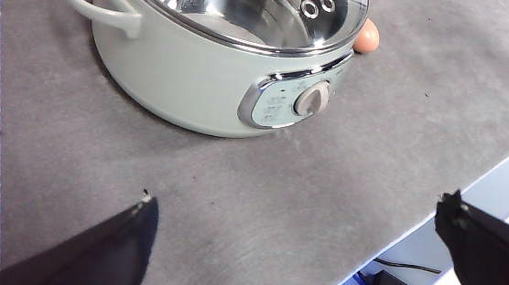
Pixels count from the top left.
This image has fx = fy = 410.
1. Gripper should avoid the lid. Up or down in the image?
Down
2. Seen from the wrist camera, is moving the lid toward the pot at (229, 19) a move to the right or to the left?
Left
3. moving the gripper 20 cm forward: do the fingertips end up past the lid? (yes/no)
No
